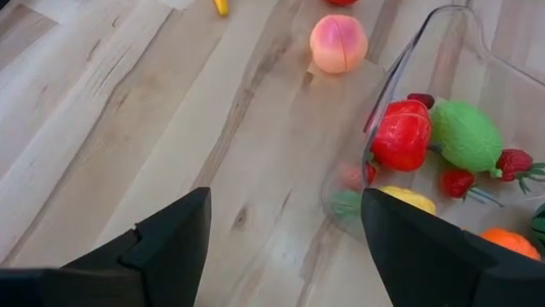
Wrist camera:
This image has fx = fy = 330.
Query: Do I correct left or right to get aligned with the strawberry @ (456, 180)? Tell me briefly.
Result: Right, judging by the image.
Query: would 7 cm of forward travel leave the gripper short of the strawberry @ (456, 180)
Result: yes
